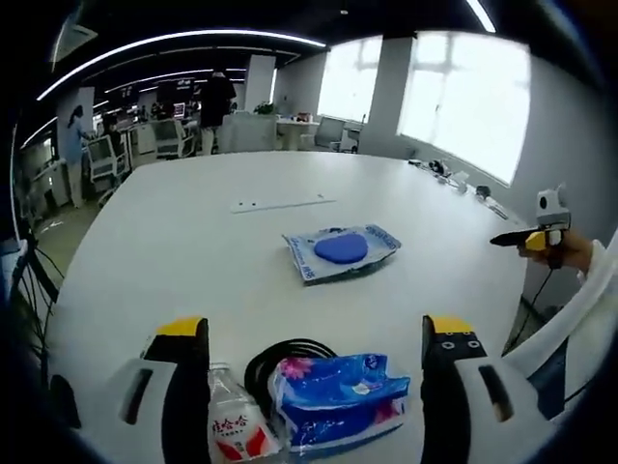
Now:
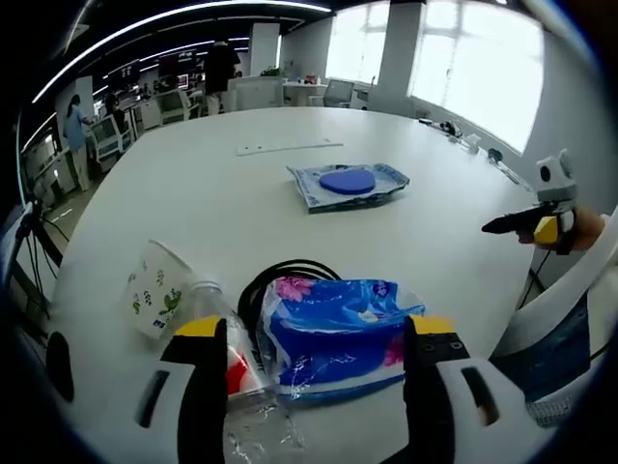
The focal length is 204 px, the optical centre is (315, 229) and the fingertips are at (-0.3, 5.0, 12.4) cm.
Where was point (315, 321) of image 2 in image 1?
[318, 400]
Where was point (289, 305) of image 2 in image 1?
[294, 386]
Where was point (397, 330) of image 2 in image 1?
[385, 398]
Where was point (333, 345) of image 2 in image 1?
[333, 415]
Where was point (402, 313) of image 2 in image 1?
[390, 382]
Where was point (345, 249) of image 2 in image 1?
[339, 324]
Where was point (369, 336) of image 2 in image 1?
[362, 407]
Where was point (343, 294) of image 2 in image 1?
[339, 370]
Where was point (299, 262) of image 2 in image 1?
[298, 341]
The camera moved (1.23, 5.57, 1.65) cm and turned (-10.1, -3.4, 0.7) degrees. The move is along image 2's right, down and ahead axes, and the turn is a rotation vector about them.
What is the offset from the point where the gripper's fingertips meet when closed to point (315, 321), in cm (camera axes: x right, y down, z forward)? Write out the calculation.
Same point in image 1: (318, 400)
Lens distortion: too large to triangulate
Estimated depth ≈ 13.8 cm
Right of the camera ≈ 0.0 cm
Down from the camera ≈ 6.7 cm
From the fingertips = (right, down, depth) − fingertips = (0.0, 6.7, 13.8) − (-0.3, 5.0, 12.4) = (0.3, 1.7, 1.4) cm
Between the fingers? maybe
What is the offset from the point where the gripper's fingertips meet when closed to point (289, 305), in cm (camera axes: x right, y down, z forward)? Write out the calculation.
Same point in image 1: (294, 386)
Lens distortion: too large to triangulate
Estimated depth ≈ 15.5 cm
Right of the camera ≈ -2.1 cm
Down from the camera ≈ 6.1 cm
From the fingertips = (right, down, depth) − fingertips = (-2.1, 6.1, 15.5) − (-0.3, 5.0, 12.4) = (-1.8, 1.1, 3.1) cm
Between the fingers? no
